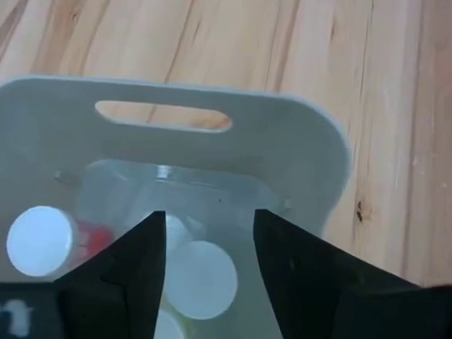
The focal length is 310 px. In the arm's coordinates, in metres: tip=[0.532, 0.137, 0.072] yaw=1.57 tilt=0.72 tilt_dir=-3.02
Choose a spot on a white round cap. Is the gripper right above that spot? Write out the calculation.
White round cap: pixel (42, 234)
Spot straight below the gripper: (216, 249)
Error right in the image ≈ -0.066 m
Error up in the image ≈ -0.001 m
Image right, in the arm's axes = (cos(yaw), sin(yaw)) = (cos(1.57), sin(1.57)) = (0.001, 1.000)
Image up, in the arm's axes = (-sin(yaw), cos(yaw)) = (-1.000, 0.001)
Move = error right × image right + error up × image up = -0.066 × (0.001, 1.000) + (-0.001) × (-1.000, 0.001) = (0.001, -0.066) m
Target = tip + move = (0.532, 0.137) + (0.001, -0.066) = (0.533, 0.071) m
Distance to move = √(0.001² + (-0.066)²) = 0.066 m
Lined up (within 0.02 m)? 0.066 ≥ 0.02, so no
